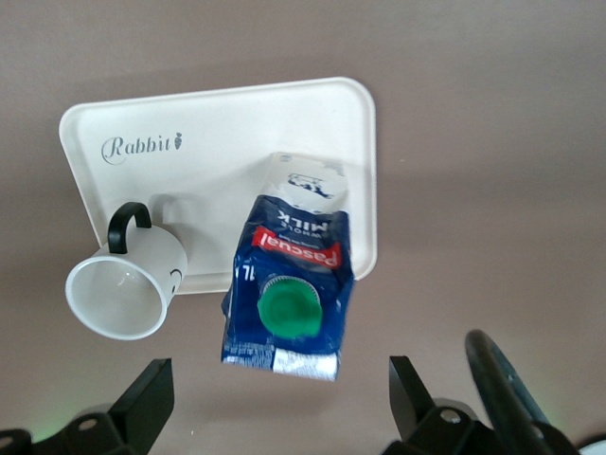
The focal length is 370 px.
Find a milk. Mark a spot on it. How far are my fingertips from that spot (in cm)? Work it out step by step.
Where the fingertips would meet: at (281, 362), depth ≈ 16.4 cm
Milk: at (288, 285), depth ≈ 20.2 cm
Ahead = object depth - fingertip depth = 20.2 - 16.4 = 3.8 cm
Right of the fingertips ≈ 0.1 cm
Down from the fingertips ≈ -2.9 cm
Straight-line distance = sqrt(ahead^2 + right^2 + down^2) = sqrt(3.8^2 + 0.1^2 + (-2.9)^2) = 4.8 cm
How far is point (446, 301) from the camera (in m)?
0.445
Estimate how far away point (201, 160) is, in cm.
37.2
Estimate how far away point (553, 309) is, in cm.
44.7
